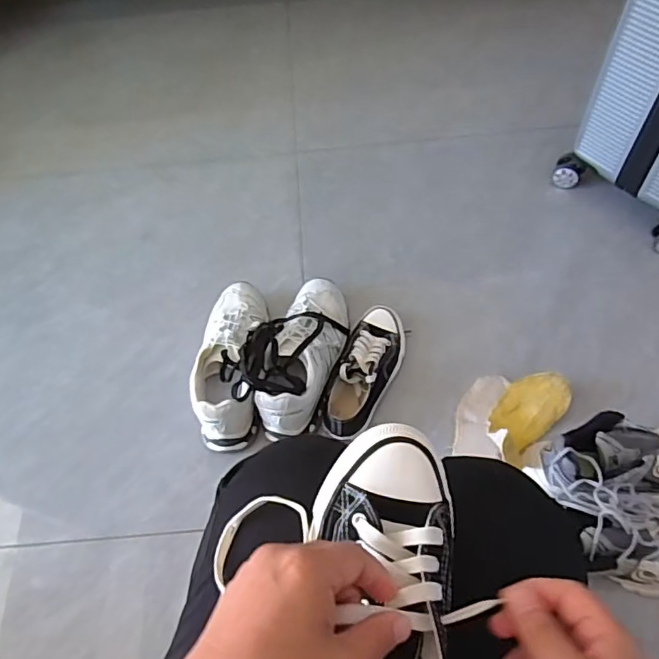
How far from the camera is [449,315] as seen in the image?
3.197 feet

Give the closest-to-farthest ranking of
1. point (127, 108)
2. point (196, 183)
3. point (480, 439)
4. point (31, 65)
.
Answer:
point (480, 439)
point (196, 183)
point (127, 108)
point (31, 65)

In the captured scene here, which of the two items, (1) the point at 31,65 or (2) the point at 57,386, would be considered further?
(1) the point at 31,65

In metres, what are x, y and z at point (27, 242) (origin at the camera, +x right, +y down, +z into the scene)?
(-0.615, -0.176, 1.114)

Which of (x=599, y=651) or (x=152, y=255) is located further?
(x=152, y=255)

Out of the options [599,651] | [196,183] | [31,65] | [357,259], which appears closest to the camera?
[599,651]

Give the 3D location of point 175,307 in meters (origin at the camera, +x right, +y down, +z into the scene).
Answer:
(-0.279, -0.040, 0.991)

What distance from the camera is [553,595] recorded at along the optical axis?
0.319 m

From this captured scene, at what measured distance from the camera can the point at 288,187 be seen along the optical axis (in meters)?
1.163

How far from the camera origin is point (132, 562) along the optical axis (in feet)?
2.570

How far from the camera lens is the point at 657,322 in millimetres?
957

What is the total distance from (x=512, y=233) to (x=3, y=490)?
98.3cm

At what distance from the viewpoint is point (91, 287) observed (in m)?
1.020

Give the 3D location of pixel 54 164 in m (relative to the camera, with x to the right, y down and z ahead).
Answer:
(-0.614, -0.368, 1.224)

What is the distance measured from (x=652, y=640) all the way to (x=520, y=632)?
523 mm

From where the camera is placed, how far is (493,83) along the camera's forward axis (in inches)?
52.58

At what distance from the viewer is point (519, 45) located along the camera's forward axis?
1441 mm

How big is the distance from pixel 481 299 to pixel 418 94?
1.990ft

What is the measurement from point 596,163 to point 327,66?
0.718 meters

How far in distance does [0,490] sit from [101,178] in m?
0.688

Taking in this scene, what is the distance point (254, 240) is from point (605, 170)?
0.678m

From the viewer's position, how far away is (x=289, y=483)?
0.421 meters

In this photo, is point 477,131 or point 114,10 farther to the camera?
point 114,10
